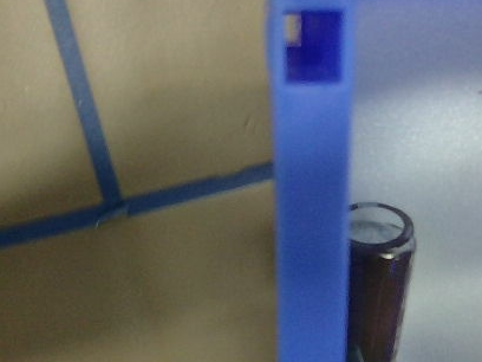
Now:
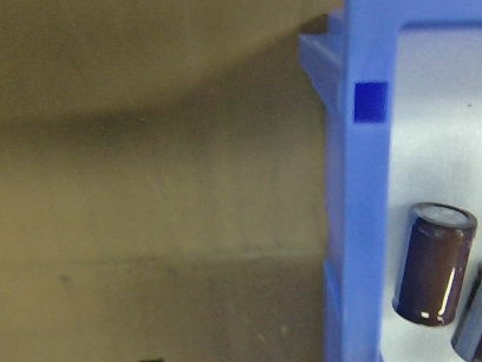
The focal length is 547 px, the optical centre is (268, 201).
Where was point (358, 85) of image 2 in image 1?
moved
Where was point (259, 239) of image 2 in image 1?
out of view
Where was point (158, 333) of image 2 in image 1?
out of view
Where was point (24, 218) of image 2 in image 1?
out of view
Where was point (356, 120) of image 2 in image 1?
moved
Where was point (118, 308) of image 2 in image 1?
out of view
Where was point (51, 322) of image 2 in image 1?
out of view
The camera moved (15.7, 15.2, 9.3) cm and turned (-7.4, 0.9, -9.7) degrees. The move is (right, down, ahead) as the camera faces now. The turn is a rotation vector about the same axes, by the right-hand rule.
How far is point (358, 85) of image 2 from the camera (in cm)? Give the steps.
Match in image 1: it moved, so can't triangulate
Depth ~ 12.5 cm
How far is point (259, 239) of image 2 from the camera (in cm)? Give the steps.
Match in image 1: out of view, so can't triangulate
Depth ~ 28.6 cm
